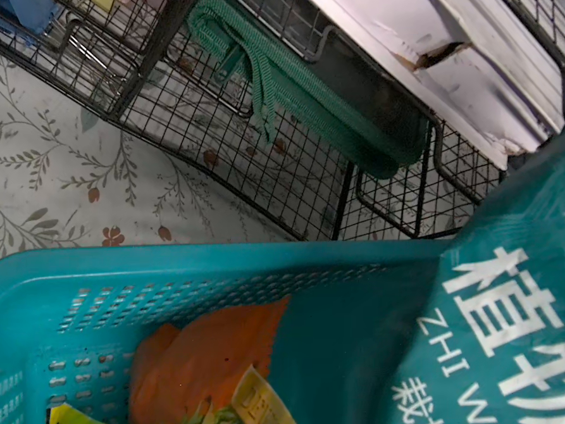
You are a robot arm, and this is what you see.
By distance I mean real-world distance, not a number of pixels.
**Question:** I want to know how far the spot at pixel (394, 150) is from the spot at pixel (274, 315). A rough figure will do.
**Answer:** Roughly 14cm in a straight line.

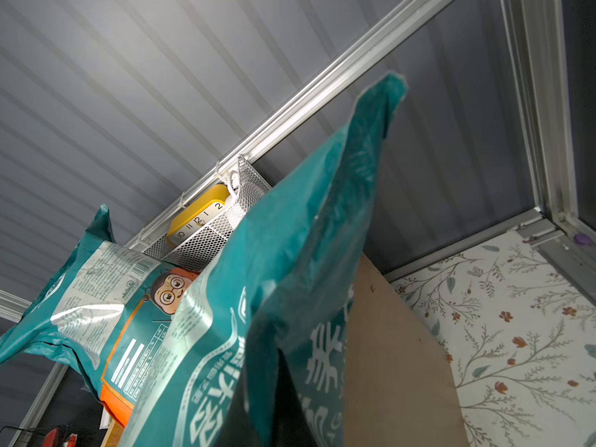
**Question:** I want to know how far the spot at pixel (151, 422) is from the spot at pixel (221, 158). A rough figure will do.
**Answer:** Roughly 39cm in a straight line.

